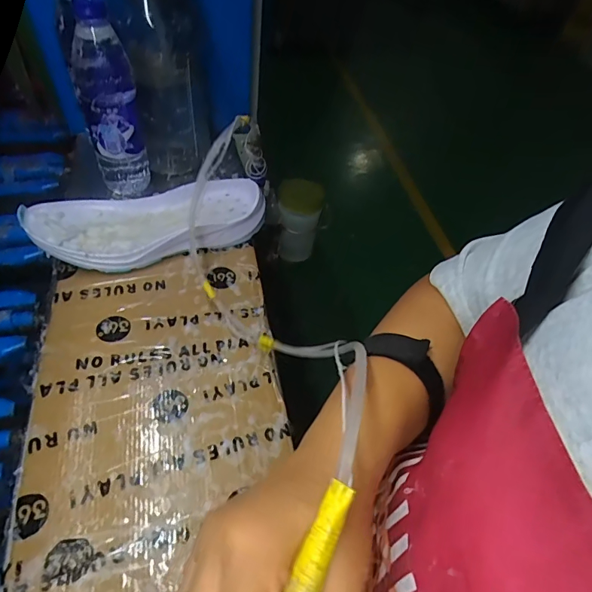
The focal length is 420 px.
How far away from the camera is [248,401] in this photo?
0.421m

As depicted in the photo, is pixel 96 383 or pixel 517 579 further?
pixel 96 383

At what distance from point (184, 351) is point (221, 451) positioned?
0.372 ft

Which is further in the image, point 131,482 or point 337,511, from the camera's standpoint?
point 131,482

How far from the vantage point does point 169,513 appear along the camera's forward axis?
0.354 metres

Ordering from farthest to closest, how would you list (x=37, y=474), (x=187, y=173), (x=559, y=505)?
1. (x=187, y=173)
2. (x=37, y=474)
3. (x=559, y=505)

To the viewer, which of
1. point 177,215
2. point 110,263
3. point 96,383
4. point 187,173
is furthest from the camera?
point 187,173

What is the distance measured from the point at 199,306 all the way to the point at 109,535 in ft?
0.777

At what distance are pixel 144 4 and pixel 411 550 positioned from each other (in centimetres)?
58.3

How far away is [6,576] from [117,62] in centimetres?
49.2

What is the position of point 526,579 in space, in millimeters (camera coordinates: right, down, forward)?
(81, 100, 150)

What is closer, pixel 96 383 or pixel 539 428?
pixel 539 428

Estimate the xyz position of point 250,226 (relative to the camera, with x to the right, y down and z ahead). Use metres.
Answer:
(-0.058, -0.089, 0.540)

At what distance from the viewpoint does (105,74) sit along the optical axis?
0.465 metres

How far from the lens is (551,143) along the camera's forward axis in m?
0.794

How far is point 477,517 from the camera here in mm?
169

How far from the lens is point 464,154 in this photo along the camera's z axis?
1.176 m

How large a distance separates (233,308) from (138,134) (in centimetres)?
26.3

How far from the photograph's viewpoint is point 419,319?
304 millimetres

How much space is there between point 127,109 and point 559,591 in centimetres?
56.7

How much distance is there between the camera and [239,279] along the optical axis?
51.7 cm

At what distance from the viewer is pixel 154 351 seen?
1.449 feet

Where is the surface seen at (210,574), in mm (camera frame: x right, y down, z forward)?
(-35, 113, 172)
